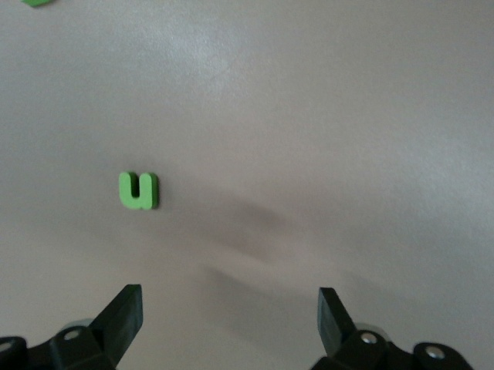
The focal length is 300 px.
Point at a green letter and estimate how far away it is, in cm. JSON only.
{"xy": [137, 192], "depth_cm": 20.1}
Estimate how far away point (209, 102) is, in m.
0.186
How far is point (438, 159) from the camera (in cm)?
17.5
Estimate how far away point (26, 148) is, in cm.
20.7
